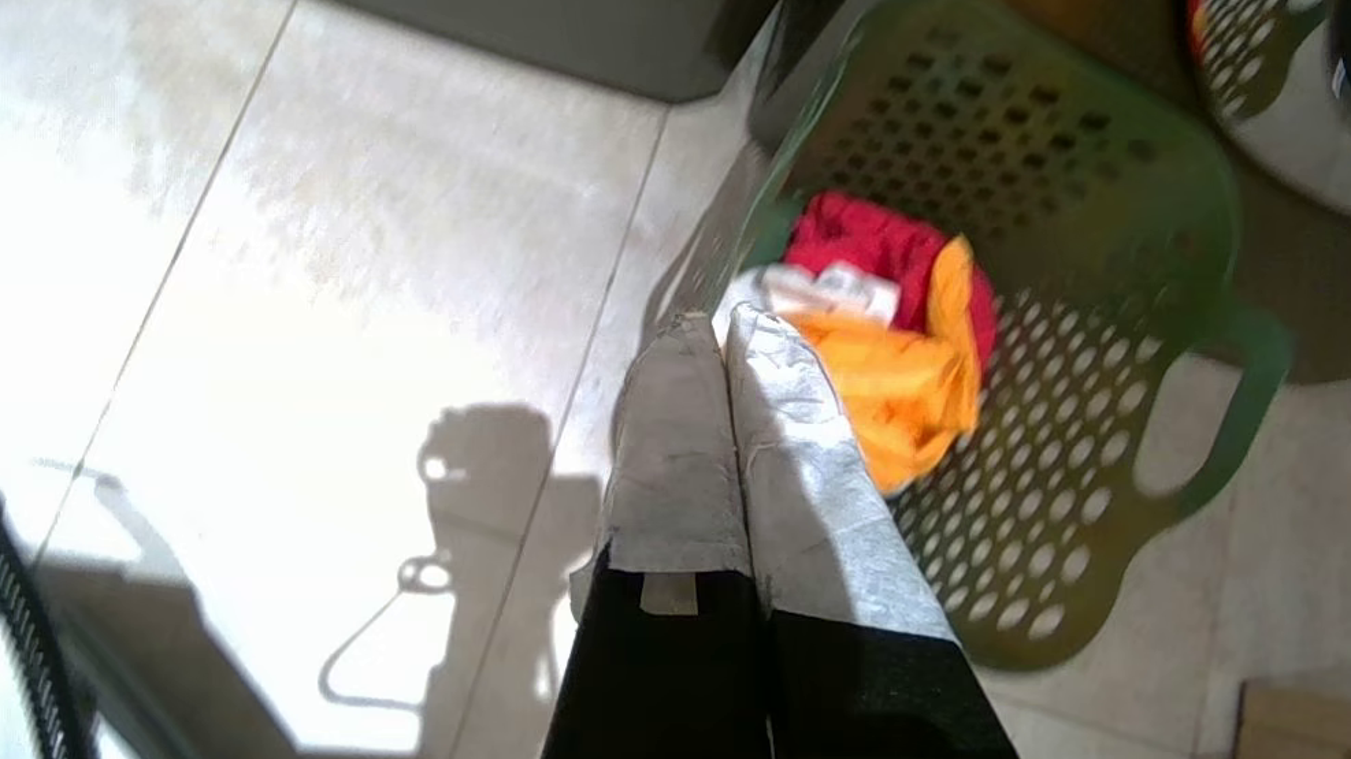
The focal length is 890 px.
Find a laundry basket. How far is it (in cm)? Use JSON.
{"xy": [1086, 330], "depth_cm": 65.3}
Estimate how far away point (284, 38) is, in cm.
78.4
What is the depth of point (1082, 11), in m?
0.531
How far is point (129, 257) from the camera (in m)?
0.720
